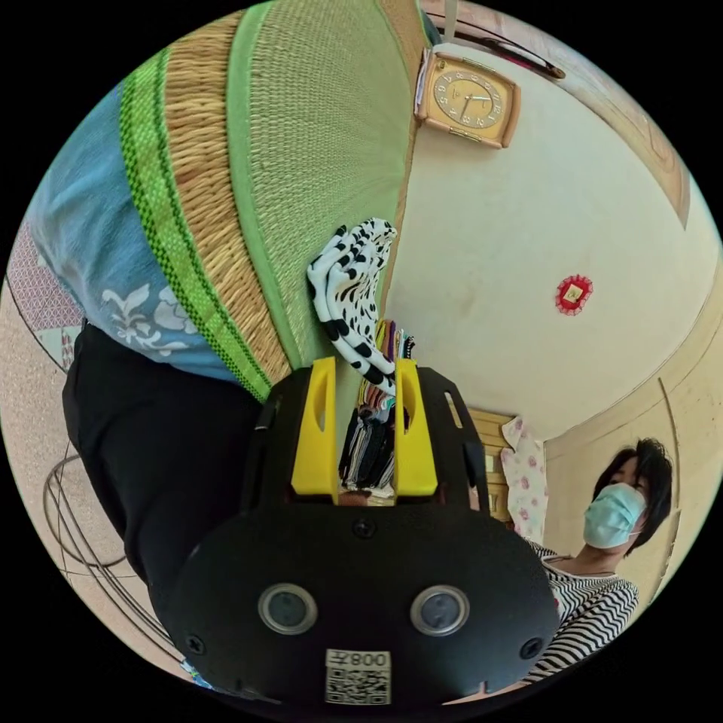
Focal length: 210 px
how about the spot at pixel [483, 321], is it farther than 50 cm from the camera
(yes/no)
Yes.

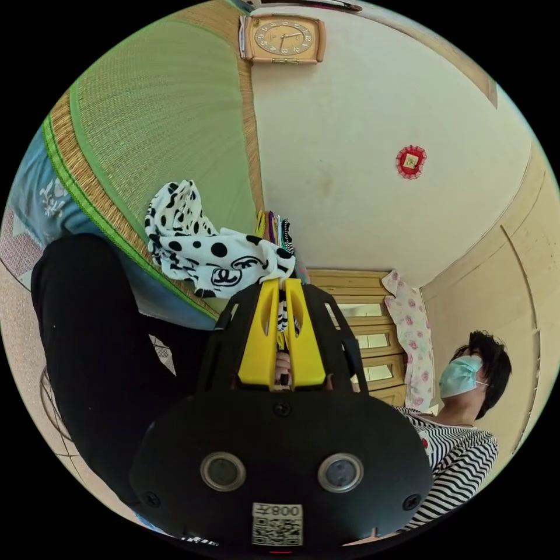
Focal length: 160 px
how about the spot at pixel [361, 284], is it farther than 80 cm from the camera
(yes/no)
Yes.

